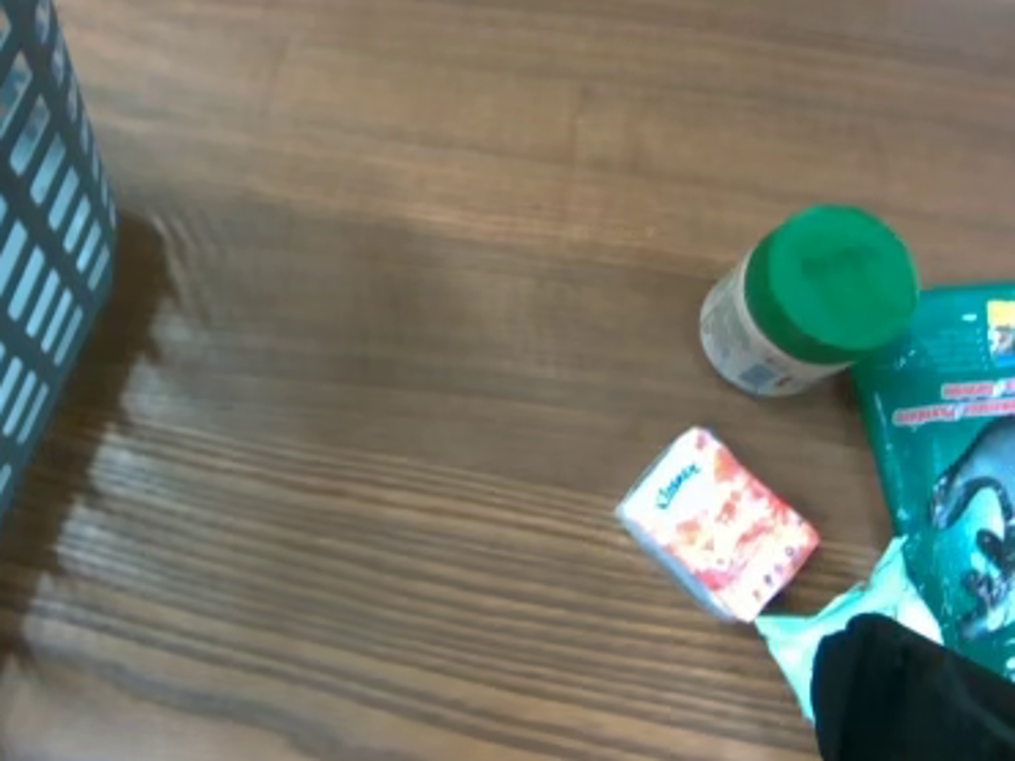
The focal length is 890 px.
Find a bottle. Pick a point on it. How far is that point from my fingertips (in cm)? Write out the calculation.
Where the fingertips would meet: at (401, 660), depth: about 9.5 cm
Bottle: at (811, 302), depth: about 36.7 cm
Ahead = object depth - fingertip depth = 36.7 - 9.5 = 27.2 cm
Right of the fingertips: about 16.7 cm
Down from the fingertips: about -5.2 cm
Total distance = sqrt(ahead^2 + right^2 + down^2) = sqrt(27.2^2 + 16.7^2 + (-5.2)^2) = 32.3 cm
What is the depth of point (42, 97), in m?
0.284
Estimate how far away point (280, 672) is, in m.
0.397
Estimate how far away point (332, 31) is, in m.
0.498
